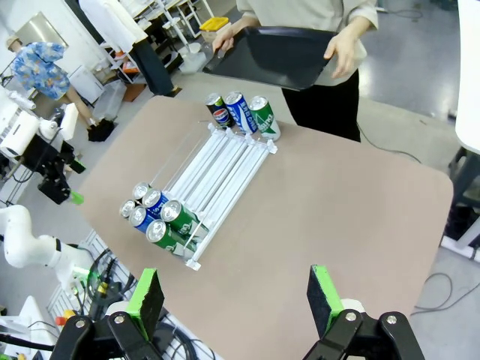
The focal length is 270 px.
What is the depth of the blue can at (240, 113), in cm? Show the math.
Physical span ~ 13.5 cm
Opposite edges: (230, 92), (251, 134)
Span in pixels = sqrt((251 - 230)**2 + (134 - 92)**2) = 47 px
Distance = focal length * physical span / span in pixels = 270 * 13.5 / 47 = 77.6 cm
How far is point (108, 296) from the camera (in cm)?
85.0
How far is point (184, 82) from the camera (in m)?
2.856
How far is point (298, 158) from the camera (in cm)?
68.5
